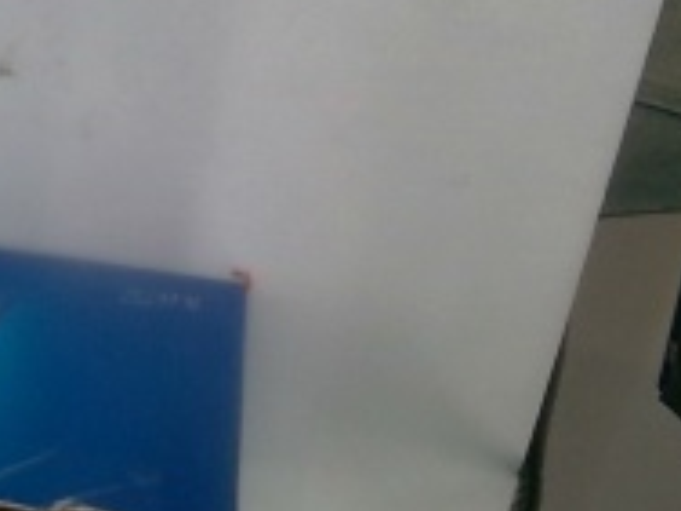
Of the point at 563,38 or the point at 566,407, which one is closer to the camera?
the point at 563,38

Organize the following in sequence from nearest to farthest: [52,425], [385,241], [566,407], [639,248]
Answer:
[52,425]
[385,241]
[639,248]
[566,407]

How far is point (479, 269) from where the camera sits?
1.182ft

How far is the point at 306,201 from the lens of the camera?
340mm

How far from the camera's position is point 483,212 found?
35.0cm

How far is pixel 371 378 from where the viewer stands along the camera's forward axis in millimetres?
375

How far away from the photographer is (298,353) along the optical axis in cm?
36.6

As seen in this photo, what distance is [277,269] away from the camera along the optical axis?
0.35 meters

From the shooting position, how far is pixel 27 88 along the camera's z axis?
308 millimetres

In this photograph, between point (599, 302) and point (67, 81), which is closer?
point (67, 81)

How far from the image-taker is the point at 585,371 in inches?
45.76

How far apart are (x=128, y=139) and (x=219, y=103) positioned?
0.136ft

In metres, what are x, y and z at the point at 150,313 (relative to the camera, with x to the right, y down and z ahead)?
(-0.075, 0.023, 0.304)

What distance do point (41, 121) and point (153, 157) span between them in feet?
0.16

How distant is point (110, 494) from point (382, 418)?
0.640 feet

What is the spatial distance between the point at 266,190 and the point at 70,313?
9.8cm

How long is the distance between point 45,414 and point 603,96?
9.78 inches

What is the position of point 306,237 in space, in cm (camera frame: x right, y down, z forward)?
(-1.6, -0.8, 34.6)

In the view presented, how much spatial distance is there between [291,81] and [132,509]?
18.4cm

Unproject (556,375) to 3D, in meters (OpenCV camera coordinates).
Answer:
(0.097, 0.055, 0.393)

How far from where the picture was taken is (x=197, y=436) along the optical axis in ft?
0.78

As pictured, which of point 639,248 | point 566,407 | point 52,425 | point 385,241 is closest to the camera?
point 52,425

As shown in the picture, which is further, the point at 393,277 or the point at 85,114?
the point at 393,277
